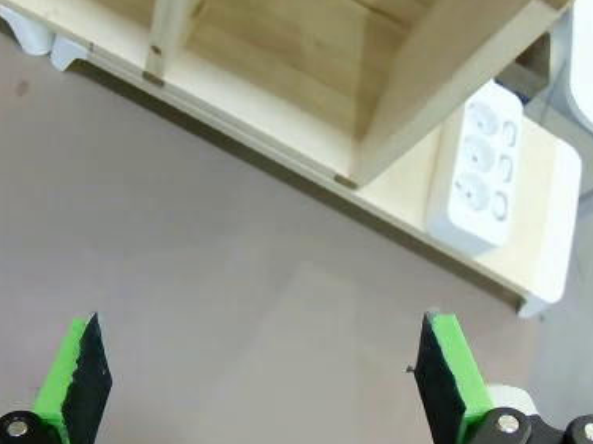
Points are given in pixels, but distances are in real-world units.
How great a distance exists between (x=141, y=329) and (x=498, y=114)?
0.395 meters

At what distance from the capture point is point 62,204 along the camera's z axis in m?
0.475

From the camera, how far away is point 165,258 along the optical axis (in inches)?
19.37

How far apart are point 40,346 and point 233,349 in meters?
0.164

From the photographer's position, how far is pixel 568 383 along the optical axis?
1.705m

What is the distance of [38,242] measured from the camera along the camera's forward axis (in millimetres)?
459

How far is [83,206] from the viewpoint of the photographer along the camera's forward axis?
0.481 m

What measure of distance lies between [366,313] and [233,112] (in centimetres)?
22.3

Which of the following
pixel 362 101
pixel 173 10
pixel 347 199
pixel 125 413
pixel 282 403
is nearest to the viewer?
pixel 173 10

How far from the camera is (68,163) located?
1.601 feet

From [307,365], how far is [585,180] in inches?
67.42

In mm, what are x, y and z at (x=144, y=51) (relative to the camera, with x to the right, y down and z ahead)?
(-130, -146, 466)

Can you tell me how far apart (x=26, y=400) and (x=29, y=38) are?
0.331m

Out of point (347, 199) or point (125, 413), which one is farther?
point (347, 199)

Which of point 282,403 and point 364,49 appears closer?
point 282,403

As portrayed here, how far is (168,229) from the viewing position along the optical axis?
0.501m

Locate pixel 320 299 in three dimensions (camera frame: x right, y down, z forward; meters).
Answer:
(0.022, 0.072, 0.528)

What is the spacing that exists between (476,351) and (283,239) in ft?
0.761

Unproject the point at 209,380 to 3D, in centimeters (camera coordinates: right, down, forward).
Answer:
(-7.2, 13.5, 47.3)

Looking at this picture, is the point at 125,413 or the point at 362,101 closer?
the point at 125,413

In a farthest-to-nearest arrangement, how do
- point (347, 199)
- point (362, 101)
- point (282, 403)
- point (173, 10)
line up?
1. point (347, 199)
2. point (362, 101)
3. point (282, 403)
4. point (173, 10)

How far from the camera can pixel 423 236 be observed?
1.742 feet

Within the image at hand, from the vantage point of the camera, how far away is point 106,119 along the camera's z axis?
0.511 meters
